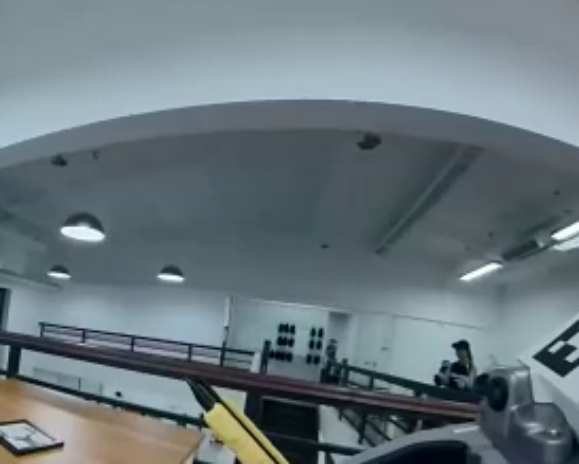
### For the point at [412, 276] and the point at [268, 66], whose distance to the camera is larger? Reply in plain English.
The point at [412, 276].

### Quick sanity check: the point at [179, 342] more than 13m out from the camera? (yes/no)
No.

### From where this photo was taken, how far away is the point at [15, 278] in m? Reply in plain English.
Somewhere near 4.23m.

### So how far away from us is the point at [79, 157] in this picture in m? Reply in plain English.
I'd estimate 3.46m.

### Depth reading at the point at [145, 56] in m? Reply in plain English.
Maybe 1.69m.

